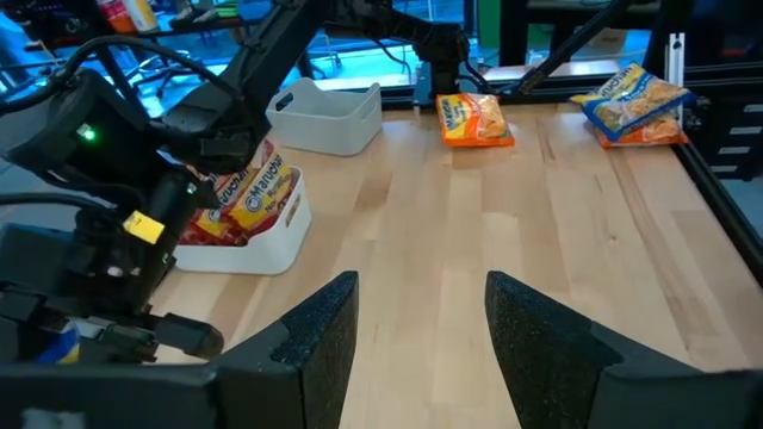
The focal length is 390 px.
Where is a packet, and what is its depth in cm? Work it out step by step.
Position in the image: (472, 123)
Opposite edges: (440, 119), (504, 119)
Size in pixels = 504 − 440 = 64 px
Physical size ≈ 10.9 cm
Depth = focal length × physical size / size in pixels = 390 × 10.9 / 64 = 66.4 cm
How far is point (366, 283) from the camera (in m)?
0.483
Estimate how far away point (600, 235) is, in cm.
48.5
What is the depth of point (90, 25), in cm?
190.3
